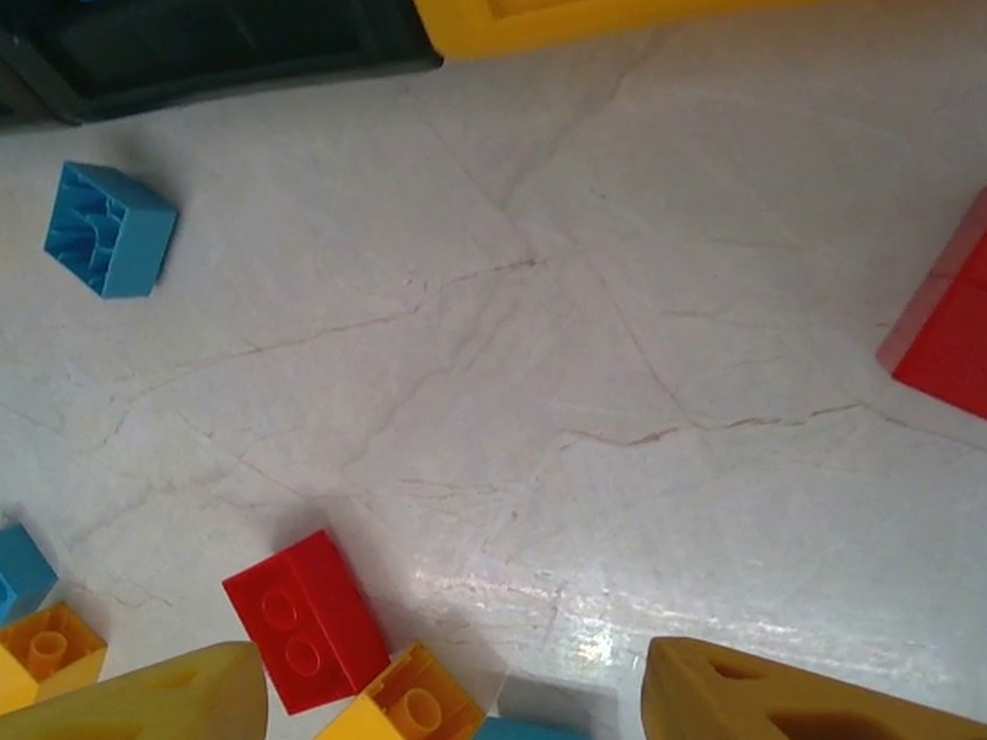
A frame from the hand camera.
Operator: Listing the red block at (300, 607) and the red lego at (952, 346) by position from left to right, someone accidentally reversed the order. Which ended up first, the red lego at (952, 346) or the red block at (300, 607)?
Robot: the red lego
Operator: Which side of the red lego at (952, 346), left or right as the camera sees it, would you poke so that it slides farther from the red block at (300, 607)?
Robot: left
